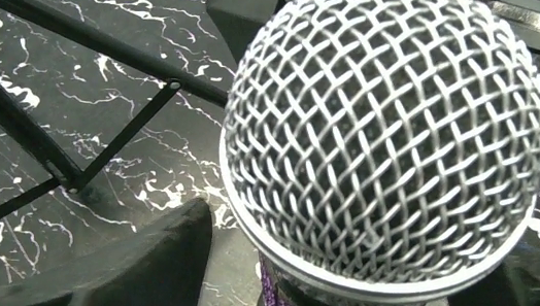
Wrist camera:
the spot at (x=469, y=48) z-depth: 6.6 centimeters
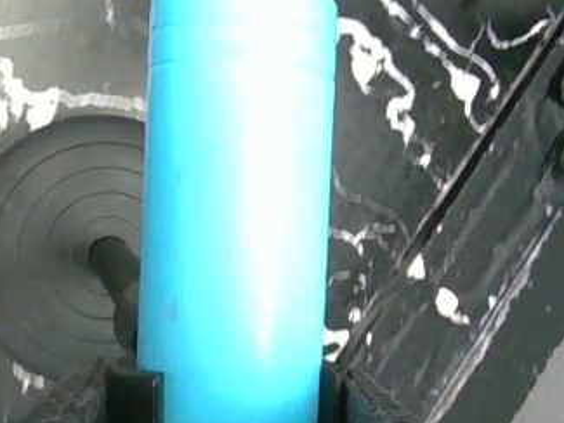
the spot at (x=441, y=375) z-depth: 42.8 centimeters
